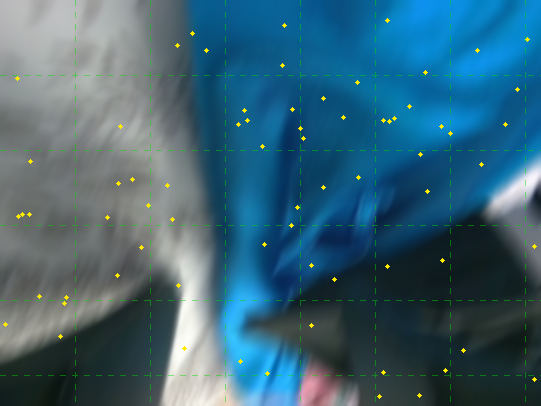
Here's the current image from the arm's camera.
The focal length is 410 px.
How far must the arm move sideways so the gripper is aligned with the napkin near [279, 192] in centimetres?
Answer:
0.7cm to the right
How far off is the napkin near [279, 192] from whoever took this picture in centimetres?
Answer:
About 12.6cm
